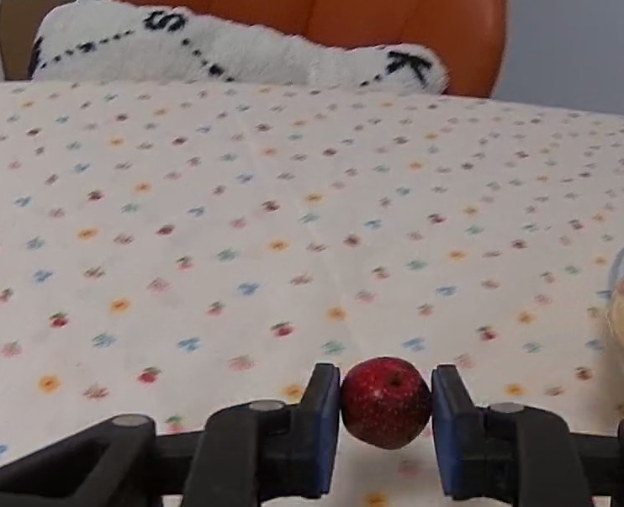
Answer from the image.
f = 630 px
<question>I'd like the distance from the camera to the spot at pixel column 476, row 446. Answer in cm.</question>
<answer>About 10.2 cm from the camera.</answer>
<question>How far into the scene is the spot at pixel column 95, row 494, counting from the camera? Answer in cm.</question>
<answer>The depth is 7.6 cm.</answer>
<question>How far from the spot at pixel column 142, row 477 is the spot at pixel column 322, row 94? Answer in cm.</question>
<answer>Somewhere around 37.9 cm.</answer>
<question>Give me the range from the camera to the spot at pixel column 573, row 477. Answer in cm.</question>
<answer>7.6 cm or so.</answer>
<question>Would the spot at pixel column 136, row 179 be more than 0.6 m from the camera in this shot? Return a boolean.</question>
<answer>false</answer>
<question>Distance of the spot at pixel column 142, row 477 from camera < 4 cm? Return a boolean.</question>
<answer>false</answer>
